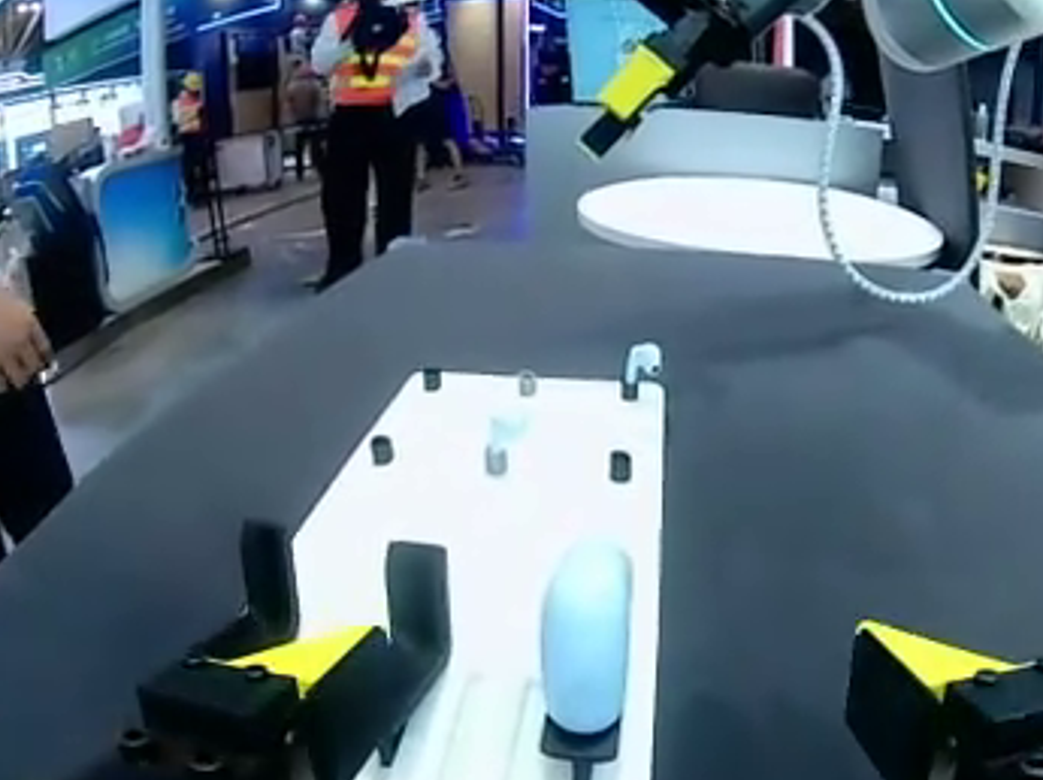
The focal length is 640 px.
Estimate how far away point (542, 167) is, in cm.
138.4
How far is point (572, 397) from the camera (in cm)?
37.0
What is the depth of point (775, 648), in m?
0.207
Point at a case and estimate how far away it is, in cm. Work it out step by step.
Position in the image: (584, 633)
Edges: (538, 643), (629, 646)
Size in pixels = √((629 − 538)² + (646 − 643)²) = 91 px
Physical size ≈ 2.3 cm
Depth = focal length × physical size ÷ size in pixels = 640 × 2.3 ÷ 91 = 16.2 cm
